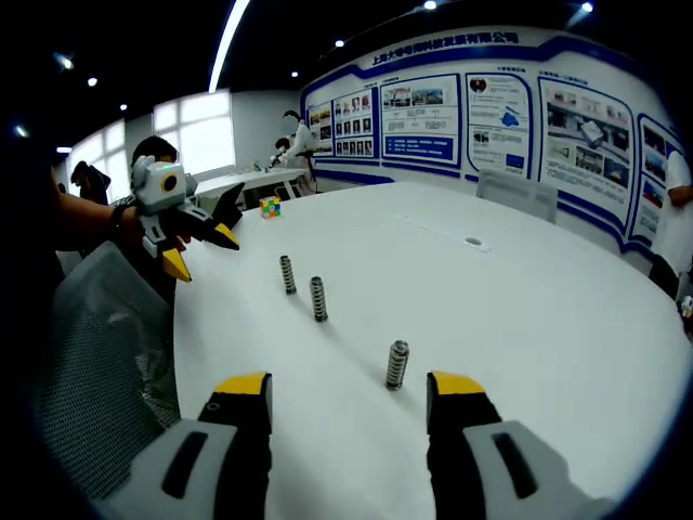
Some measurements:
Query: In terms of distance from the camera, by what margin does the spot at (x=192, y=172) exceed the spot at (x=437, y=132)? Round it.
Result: 127 cm
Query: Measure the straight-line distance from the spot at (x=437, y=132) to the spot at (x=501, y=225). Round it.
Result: 189 cm
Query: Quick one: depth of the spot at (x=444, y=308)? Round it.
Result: 29 cm
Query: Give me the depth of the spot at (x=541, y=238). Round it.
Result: 51 cm
